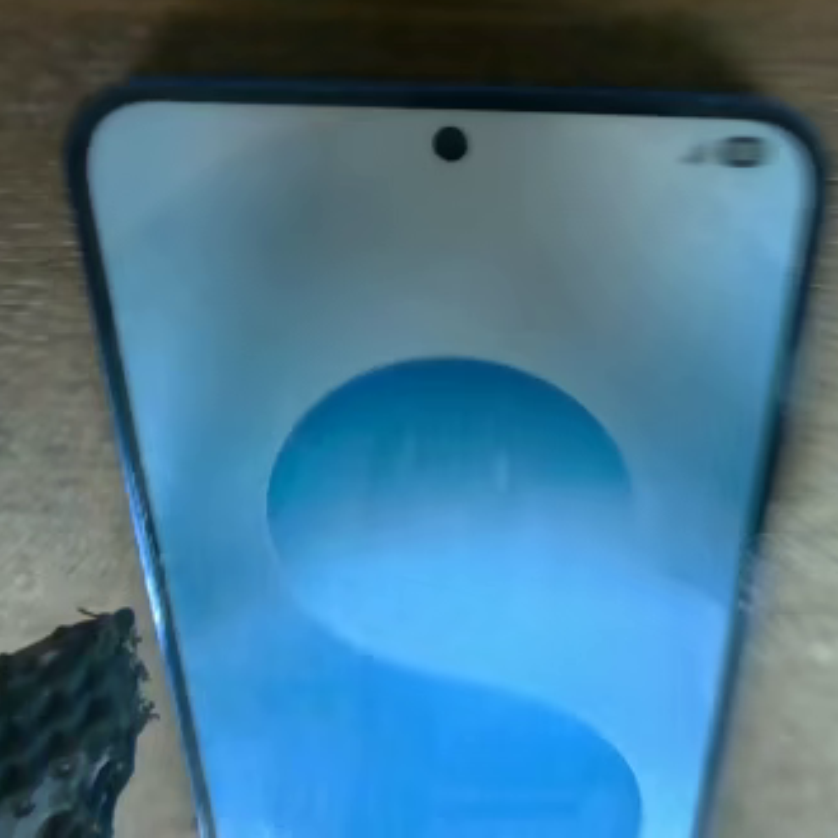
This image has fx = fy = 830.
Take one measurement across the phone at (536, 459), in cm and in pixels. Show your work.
Real size ~ 8.0 cm
Endpoints: (123, 459), (770, 459)
Size in the image = 770 - 123 = 647 px
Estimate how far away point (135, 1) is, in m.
0.081
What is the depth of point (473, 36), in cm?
8.4
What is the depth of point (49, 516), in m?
0.106
